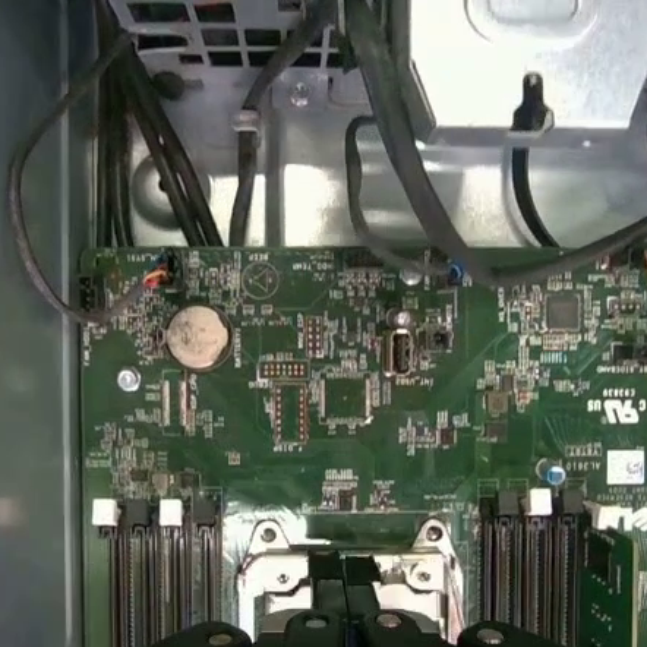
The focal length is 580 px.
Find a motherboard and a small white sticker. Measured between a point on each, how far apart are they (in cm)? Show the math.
Motherboard: pixel (546, 454), depth ≈ 19.8 cm
Small white sticker: pixel (624, 461), depth ≈ 19.9 cm
Offset in the image plane ≈ 2.7 cm
Depth offset = 19.9 − 19.8 = 0.1 cm
Straight-line distance = √(offset in the image plane² + depth offset²) = √(2.7² + 0.1²) = 2.7 cm
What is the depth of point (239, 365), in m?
0.196
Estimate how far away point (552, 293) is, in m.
0.198
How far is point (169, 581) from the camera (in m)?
0.194
